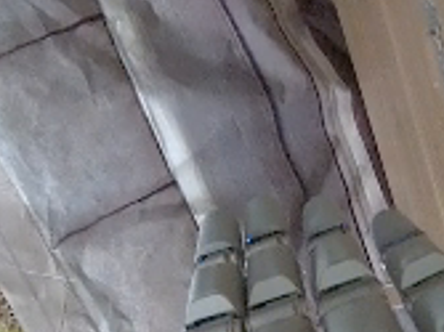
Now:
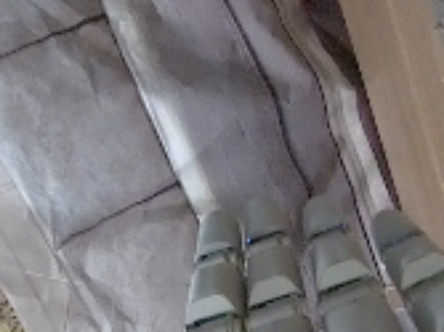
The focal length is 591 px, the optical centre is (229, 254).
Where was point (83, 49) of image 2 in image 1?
[80, 49]
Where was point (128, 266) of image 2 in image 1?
[125, 265]
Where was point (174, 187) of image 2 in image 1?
[170, 186]
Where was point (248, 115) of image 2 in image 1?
[244, 115]
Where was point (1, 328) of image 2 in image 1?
out of view
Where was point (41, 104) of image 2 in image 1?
[38, 104]
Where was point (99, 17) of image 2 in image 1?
[96, 17]
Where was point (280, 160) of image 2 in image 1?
[276, 160]
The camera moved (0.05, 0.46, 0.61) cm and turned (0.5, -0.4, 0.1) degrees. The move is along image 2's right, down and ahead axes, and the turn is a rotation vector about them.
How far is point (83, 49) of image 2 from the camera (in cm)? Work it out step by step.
In image 1: (80, 49)
Lens distortion: small, but non-square pixels can throw off triangulation
Depth ≈ 59.1 cm
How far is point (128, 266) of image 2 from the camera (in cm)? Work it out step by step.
In image 1: (125, 265)
Lens distortion: small
With the camera's turn undone = (125, 265) rotated by (-0.5, 0.4, -0.1) degrees = (129, 270)
Parallax in y = 270 − 266 = 4 px, too small to triangulate
Depth ≈ 63.3 cm
